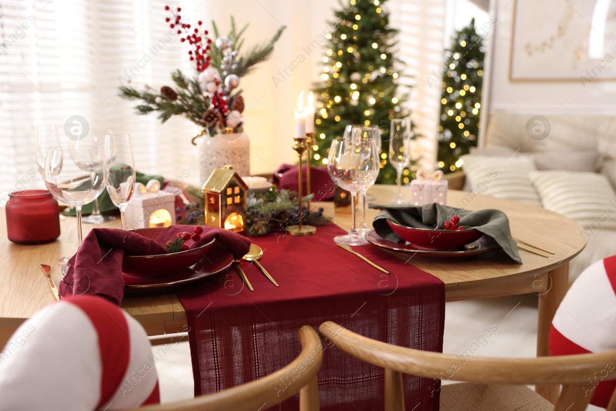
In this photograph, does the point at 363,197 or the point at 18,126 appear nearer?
the point at 363,197

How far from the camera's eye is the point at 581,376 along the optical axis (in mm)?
692

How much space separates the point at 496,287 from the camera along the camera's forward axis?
113cm

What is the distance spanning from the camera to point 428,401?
104 centimetres

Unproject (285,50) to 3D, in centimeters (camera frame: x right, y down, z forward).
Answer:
(-20, -140, 462)

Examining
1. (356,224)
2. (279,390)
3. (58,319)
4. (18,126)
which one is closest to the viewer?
(58,319)

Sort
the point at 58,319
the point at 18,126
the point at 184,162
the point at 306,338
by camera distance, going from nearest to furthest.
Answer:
the point at 58,319 → the point at 306,338 → the point at 18,126 → the point at 184,162

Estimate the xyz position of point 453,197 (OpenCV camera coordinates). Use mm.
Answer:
(545, -30, 1920)

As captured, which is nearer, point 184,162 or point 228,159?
point 228,159

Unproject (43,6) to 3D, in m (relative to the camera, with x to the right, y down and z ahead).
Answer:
(-1.62, -1.21, 3.13)

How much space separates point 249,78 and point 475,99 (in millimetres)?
2142

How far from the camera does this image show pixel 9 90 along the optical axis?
305 centimetres

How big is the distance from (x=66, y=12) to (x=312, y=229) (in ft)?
8.91

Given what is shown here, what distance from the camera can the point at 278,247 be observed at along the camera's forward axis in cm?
127

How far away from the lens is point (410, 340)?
103 centimetres

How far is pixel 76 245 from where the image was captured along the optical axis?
1.32m

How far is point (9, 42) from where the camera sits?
3016 millimetres

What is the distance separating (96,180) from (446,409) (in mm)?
914

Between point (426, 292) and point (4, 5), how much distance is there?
3078mm

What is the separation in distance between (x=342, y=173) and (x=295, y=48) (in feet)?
12.0

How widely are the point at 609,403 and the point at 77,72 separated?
3.44m

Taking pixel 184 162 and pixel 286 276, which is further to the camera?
pixel 184 162

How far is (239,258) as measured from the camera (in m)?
1.11
